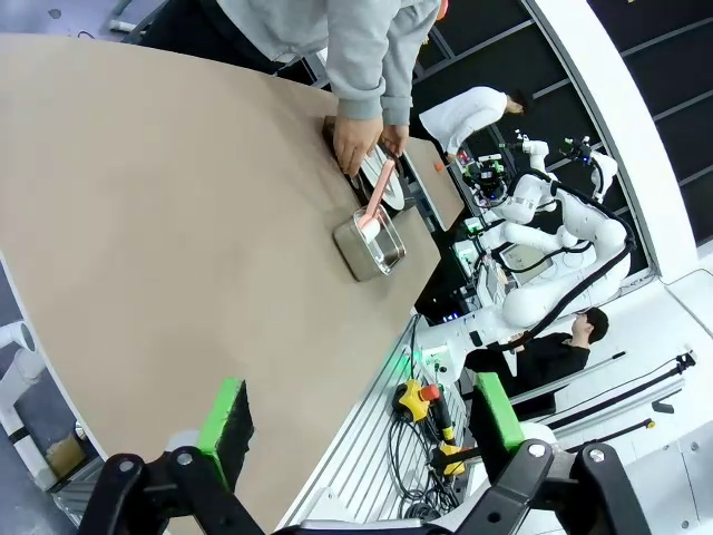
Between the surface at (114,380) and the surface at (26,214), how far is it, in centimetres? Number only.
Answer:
15.9
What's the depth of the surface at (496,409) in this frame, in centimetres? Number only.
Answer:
12.5
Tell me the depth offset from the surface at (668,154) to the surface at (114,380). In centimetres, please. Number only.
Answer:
-333.7
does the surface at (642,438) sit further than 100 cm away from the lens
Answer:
yes
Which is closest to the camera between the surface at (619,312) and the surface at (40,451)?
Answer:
surface at (40,451)
